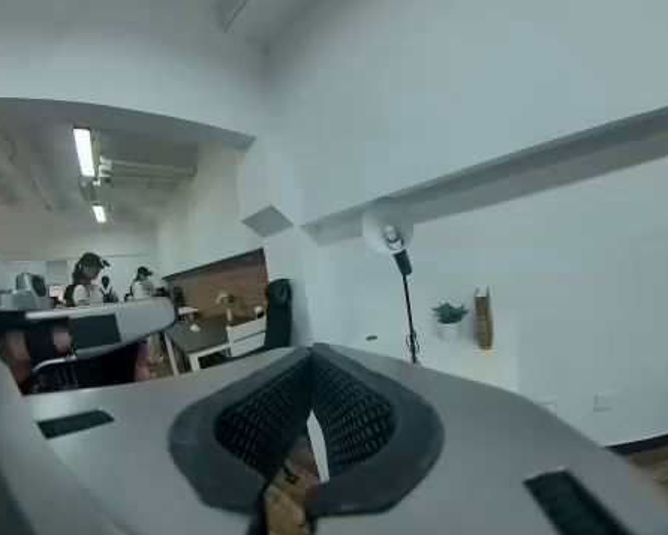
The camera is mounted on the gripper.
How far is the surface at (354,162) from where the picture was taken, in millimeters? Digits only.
1065
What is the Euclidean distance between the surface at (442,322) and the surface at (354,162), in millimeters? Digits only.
877
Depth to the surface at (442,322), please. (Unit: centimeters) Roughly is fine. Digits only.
99
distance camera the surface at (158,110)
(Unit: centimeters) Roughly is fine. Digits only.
83
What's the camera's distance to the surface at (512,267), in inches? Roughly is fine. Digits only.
33
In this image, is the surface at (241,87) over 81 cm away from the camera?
Yep.
